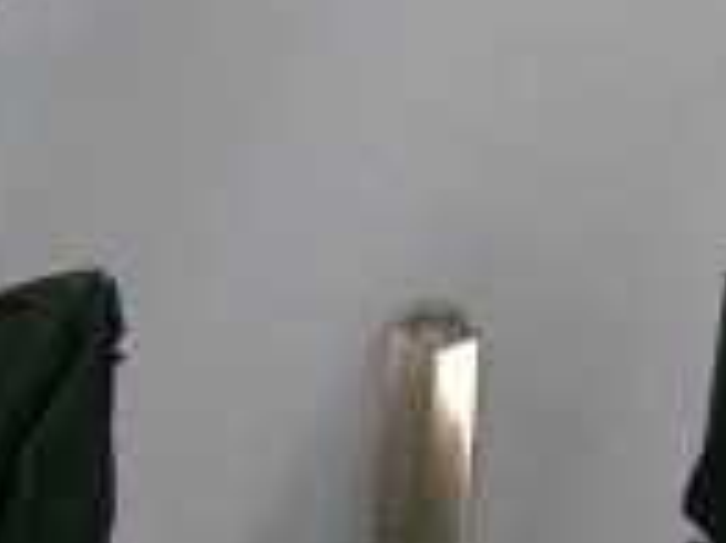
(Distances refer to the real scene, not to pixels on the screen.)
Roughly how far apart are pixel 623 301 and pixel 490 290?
1.9cm

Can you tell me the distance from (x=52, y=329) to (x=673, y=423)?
3.96 inches

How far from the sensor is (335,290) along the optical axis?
0.164 metres

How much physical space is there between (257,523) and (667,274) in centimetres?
6.6

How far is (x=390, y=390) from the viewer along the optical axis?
6.23 inches

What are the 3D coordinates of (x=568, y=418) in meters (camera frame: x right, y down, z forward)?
(0.028, 0.020, 0.162)

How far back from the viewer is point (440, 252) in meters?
0.166

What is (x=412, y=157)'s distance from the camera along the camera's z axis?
168 mm

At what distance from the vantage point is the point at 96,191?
6.45 inches

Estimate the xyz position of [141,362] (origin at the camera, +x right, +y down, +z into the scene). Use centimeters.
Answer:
(-3.0, 1.2, 15.9)

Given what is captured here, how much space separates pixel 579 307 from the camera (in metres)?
0.166

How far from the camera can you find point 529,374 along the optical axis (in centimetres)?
16.3

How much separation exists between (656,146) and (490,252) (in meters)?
0.029

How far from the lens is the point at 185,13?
0.170 m

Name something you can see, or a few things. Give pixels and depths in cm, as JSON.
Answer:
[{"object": "small silver metal stick", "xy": [423, 457], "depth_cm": 15.7}]
